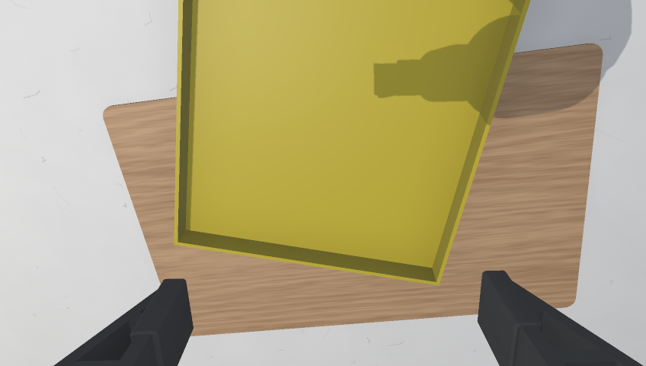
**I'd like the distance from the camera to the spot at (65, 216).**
Roughly 40.8 centimeters.

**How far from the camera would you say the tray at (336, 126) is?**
Roughly 35.6 centimeters.

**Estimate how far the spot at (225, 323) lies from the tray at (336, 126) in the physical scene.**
Roughly 23.1 centimeters.

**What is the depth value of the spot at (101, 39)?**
Roughly 34.2 centimeters.

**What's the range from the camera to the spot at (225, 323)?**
Roughly 44.8 centimeters.

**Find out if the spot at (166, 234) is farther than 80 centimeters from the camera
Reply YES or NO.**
NO.

